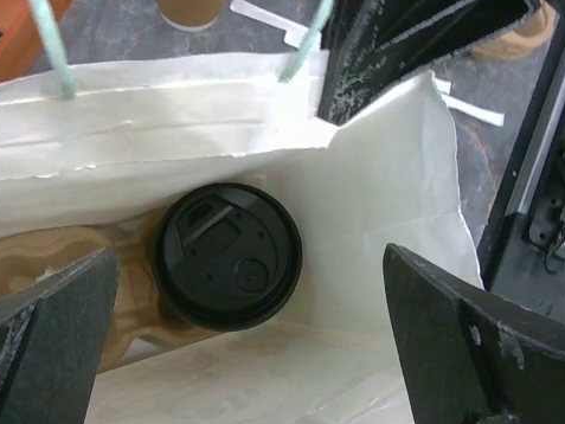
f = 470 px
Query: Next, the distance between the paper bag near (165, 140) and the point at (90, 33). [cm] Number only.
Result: 31.5
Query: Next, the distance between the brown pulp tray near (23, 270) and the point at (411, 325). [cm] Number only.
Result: 30.9
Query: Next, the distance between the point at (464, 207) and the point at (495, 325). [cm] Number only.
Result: 40.8
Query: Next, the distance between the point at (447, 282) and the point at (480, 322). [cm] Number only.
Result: 2.2
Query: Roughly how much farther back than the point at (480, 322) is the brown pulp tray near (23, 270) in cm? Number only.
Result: 24.4
